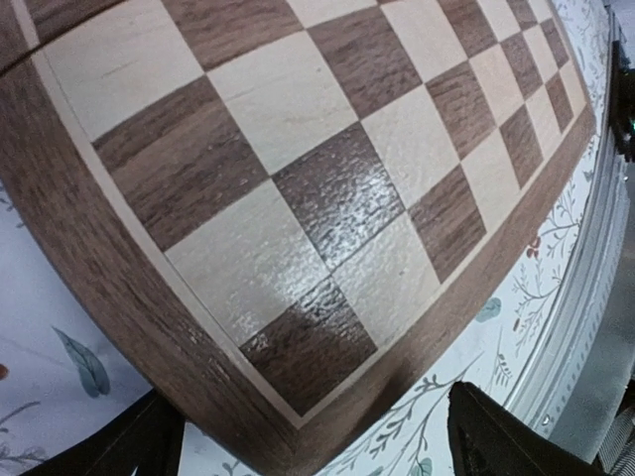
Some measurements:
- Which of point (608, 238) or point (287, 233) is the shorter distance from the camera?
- point (287, 233)
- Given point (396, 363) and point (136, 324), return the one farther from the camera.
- point (396, 363)
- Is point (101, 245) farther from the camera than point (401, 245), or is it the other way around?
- point (401, 245)
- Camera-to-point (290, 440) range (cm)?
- 8.6 centimetres
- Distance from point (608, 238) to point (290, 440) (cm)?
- 34.0 centimetres
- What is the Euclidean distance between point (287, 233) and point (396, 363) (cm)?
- 5.6 centimetres
